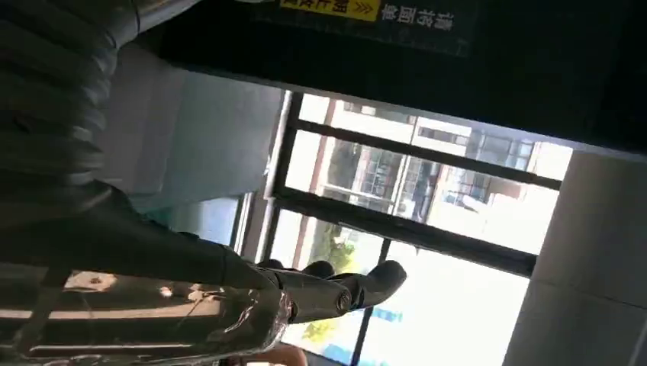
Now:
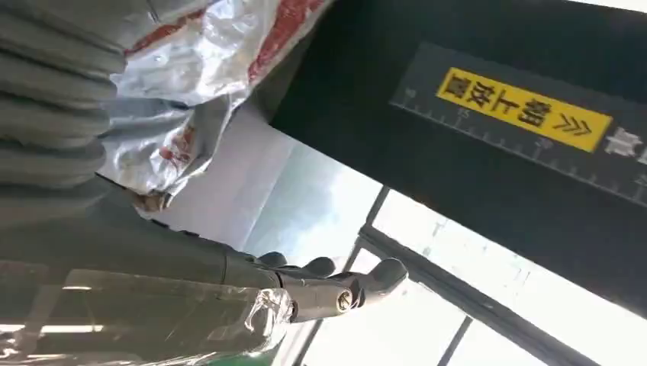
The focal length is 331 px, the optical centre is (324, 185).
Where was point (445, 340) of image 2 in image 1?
[374, 264]
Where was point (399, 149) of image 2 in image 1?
[264, 50]
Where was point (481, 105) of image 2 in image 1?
[309, 6]
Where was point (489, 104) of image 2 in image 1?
[314, 4]
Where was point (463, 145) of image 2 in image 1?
[304, 36]
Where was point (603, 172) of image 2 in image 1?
[383, 32]
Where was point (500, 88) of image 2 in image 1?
out of view
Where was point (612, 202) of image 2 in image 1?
[390, 48]
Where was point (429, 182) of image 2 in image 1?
[289, 67]
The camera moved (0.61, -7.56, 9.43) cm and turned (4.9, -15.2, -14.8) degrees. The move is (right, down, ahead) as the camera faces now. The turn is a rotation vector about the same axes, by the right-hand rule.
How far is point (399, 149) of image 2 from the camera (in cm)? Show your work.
Match in image 1: (264, 50)
Lens distortion: small
Without the rotation = (264, 50) rotated by (-4.9, 15.2, 14.8) degrees = (384, 82)
Disparity in y = 82 - 149 = -67 px
Pixels from centre = 82 - 185 = -103 px
Depth = (focal length * move down - pixels from centre * move ahead) / disparity = (331 * (-7.56) - (-103) * 9.43) / (-67) = (-2502.36 - (-971.29)) / (-67) = -1531.07 / (-67) = 22.9 cm
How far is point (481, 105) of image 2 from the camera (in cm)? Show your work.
Match in image 1: (309, 6)
Lens distortion: small
Without the rotation = (309, 6) rotated by (-4.9, 15.2, 14.8) degrees = (439, 48)
Disparity in y = 48 - 105 = -57 px
Pixels from centre = 48 - 185 = -137 px
Depth = (focal length * move down - pixels from centre * move ahead) / disparity = (331 * (-7.56) - (-137) * 9.43) / (-57) = (-2502.36 - (-1291.91)) / (-57) = -1210.45 / (-57) = 21.2 cm
